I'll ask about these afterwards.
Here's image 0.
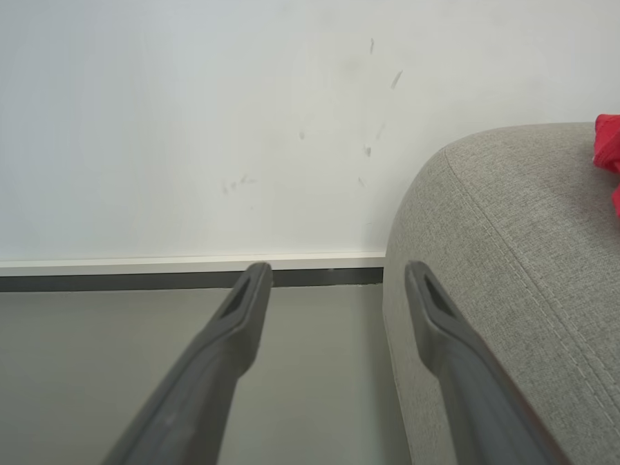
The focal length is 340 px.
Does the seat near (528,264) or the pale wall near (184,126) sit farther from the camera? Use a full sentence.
Between the seat near (528,264) and the pale wall near (184,126), the one lying at greater depth is the pale wall.
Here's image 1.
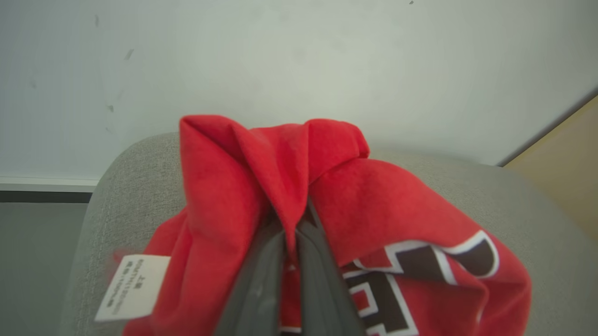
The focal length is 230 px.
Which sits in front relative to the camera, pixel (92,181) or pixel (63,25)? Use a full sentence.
Between pixel (92,181) and pixel (63,25), the one more in the foreground is pixel (63,25).
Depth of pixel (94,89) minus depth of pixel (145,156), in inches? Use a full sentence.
Relative to the camera, pixel (94,89) is deeper than pixel (145,156) by 3.7 inches.
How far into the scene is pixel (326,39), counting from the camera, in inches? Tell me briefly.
Pixel (326,39) is at a depth of 12.8 inches.
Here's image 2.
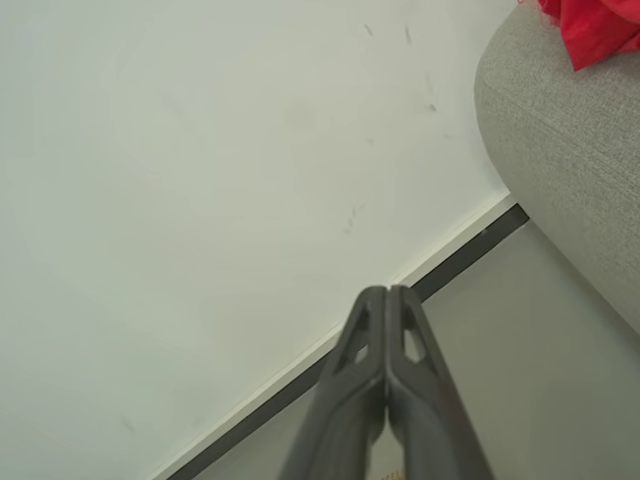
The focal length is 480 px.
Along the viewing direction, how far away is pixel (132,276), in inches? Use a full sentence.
The distance between the camera and pixel (132,276) comes out to 29.6 inches.
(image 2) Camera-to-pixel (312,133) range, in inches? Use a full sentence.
The distance between the camera and pixel (312,133) comes out to 25.7 inches.
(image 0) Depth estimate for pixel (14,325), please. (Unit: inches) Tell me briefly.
The distance between the lens and pixel (14,325) is 22.5 inches.
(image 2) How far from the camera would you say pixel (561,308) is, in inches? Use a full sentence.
The distance between the camera and pixel (561,308) comes out to 23.2 inches.
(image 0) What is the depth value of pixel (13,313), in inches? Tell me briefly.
The image puts pixel (13,313) at a depth of 23.5 inches.
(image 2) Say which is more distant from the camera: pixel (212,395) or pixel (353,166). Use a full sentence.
As for pixel (212,395) and pixel (353,166), the farther away is pixel (212,395).
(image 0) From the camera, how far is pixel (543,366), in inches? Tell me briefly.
The z-distance from the camera to pixel (543,366) is 5.2 inches.
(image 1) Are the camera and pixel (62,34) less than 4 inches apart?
no
